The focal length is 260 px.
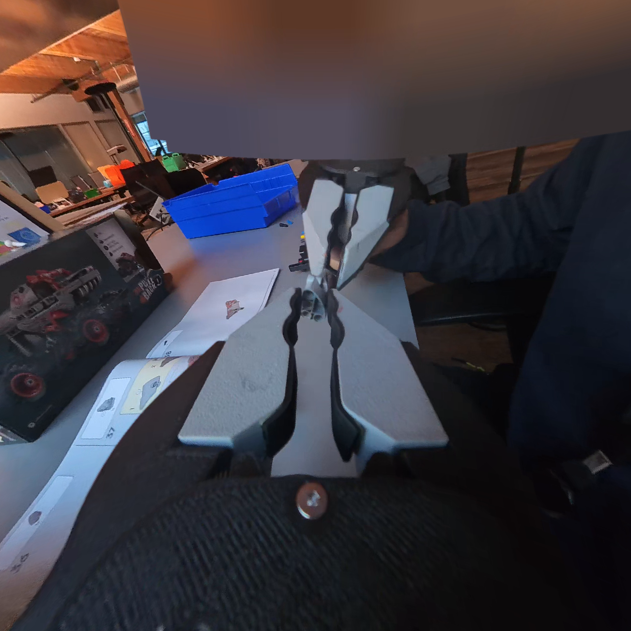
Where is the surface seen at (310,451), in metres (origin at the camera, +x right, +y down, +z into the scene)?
(-0.003, 0.094, 0.183)

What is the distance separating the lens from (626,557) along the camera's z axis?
137 millimetres

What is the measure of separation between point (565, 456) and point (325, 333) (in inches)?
8.12

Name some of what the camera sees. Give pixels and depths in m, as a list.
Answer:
- blue bin (235, 208): 0.620 m
- lego box (68, 307): 0.300 m

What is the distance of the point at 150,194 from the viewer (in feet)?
12.562

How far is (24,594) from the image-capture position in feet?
0.503

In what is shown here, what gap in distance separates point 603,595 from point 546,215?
0.319 meters

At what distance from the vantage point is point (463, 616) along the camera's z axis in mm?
38

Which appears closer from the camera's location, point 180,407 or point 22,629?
point 22,629

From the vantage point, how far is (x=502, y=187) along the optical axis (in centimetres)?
245.6

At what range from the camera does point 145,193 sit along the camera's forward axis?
3.894 meters

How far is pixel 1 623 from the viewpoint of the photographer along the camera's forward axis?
0.478 ft

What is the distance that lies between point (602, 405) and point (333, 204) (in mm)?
227

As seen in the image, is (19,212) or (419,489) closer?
(419,489)

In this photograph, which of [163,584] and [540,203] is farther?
[540,203]

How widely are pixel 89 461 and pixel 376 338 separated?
0.842ft

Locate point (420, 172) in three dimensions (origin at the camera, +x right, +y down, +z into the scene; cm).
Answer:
(39.3, -53.5, 98.7)

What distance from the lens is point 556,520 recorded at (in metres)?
0.170
